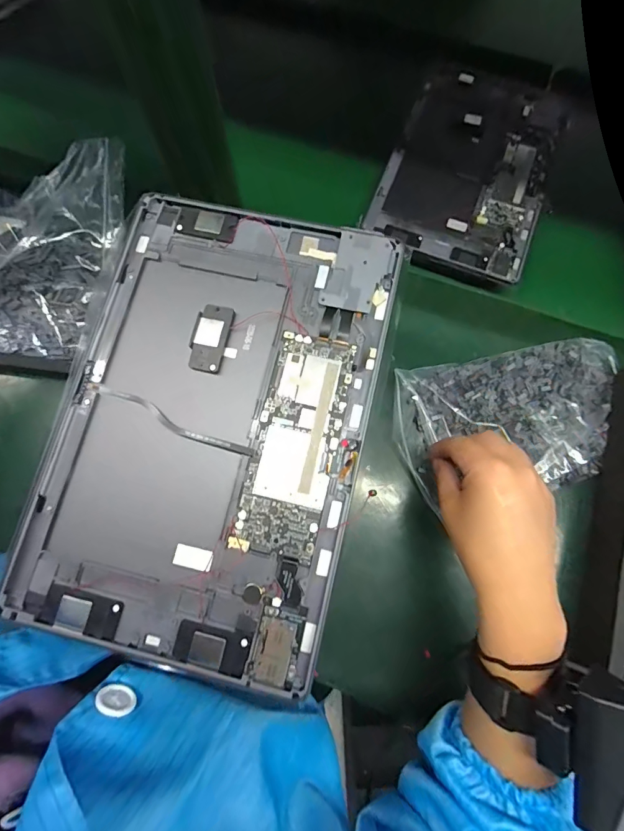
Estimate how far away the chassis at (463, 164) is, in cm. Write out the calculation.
Edges: (497, 78), (435, 266)
True span ≈ 22.2 cm
Apparent span = √((497 - 435)² + (266 - 78)²) = 198 px
Focal length ≈ 400 px
Depth = focal length × true span / apparent span = 400 × 22.2 / 198 = 44.8 cm
